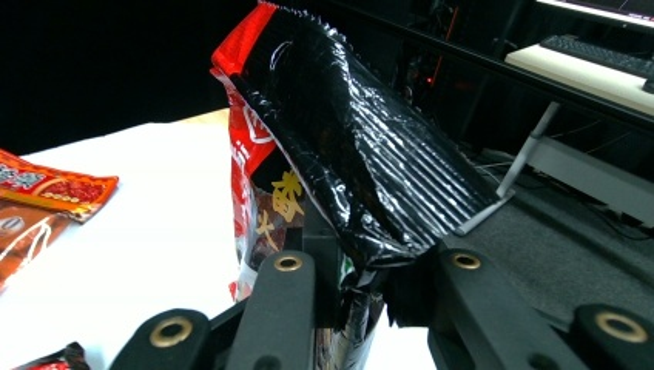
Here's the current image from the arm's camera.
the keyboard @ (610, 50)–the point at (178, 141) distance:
148 centimetres
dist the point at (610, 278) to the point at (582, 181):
42 centimetres
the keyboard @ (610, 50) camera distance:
120 centimetres
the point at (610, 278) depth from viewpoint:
140 centimetres
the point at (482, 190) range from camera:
7 centimetres
